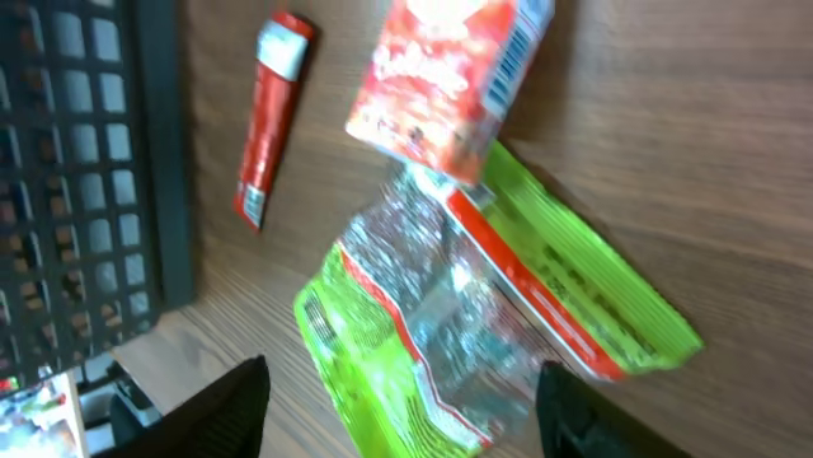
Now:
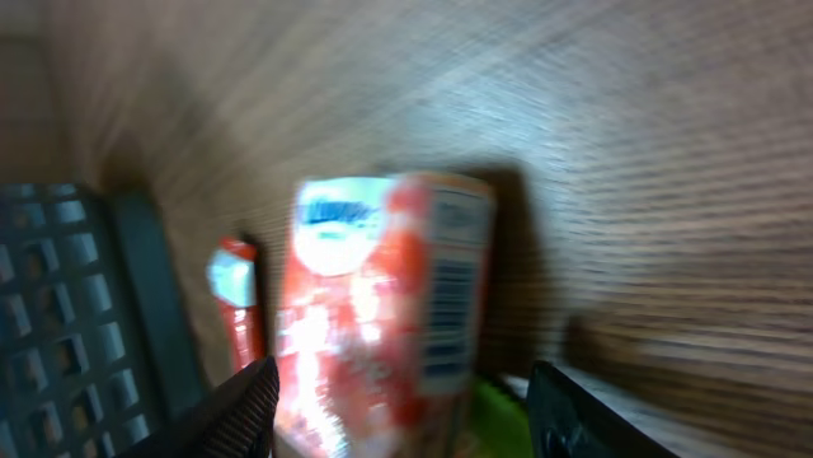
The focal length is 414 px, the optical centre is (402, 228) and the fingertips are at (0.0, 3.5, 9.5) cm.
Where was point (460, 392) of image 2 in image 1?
[499, 120]
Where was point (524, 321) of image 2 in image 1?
[539, 102]
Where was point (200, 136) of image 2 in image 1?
out of view
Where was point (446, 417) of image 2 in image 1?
[489, 130]
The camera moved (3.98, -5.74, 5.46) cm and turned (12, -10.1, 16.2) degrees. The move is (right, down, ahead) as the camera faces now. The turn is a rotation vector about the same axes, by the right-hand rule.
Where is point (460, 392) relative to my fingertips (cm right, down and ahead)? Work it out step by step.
Match in image 1: (499, 120)
Lens distortion: small
Without the rotation = (499, 120) rotated by (-12, 10.1, -16.2) degrees = (551, 172)
Disparity in y = 172 − 392 = -220 px
Pixels from centre = 172 − 228 = -56 px
Depth = (focal length × move down − pixels from centre × move ahead) ÷ disparity = (414 × (-5.74) − (-56) × 5.46) ÷ (-220) = (-2376.36 − (-305.76)) ÷ (-220) = -2070.6 ÷ (-220) = 9.4 cm
Right of the camera = (x − centre x) × depth ÷ focal length = (460 − 402) × 9.4 ÷ 414 = 1.3 cm
Down from the camera = (y − centre y) × depth ÷ focal length = (392 − 228) × 9.4 ÷ 414 = 3.7 cm
Offset = (right, down, depth) − fingertips = (1.3, 3.7, 9.4) − (0.0, 3.5, 9.5) = (1.3, 0.2, -0.1) cm
Between the fingers? yes
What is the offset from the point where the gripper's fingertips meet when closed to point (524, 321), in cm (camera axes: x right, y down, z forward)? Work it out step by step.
Match in image 1: (539, 102)
Lens distortion: small
Without the rotation = (539, 102) rotated by (-12, 10.1, -16.2) degrees = (585, 143)
Disparity in y = 143 − 321 = -178 px
Pixels from centre = 143 − 228 = -85 px
Depth = (focal length × move down − pixels from centre × move ahead) ÷ disparity = (414 × (-5.74) − (-85) × 5.46) ÷ (-178) = (-2376.36 − (-464.1)) ÷ (-178) = -1912.26 ÷ (-178) = 10.7 cm
Right of the camera = (x − centre x) × depth ÷ focal length = (524 − 402) × 10.7 ÷ 414 = 3.2 cm
Down from the camera = (y − centre y) × depth ÷ focal length = (321 − 228) × 10.7 ÷ 414 = 2.4 cm
Offset = (right, down, depth) − fingertips = (3.2, 2.4, 10.7) − (0.0, 3.5, 9.5) = (3.2, -1.1, 1.2) cm
Between the fingers? no
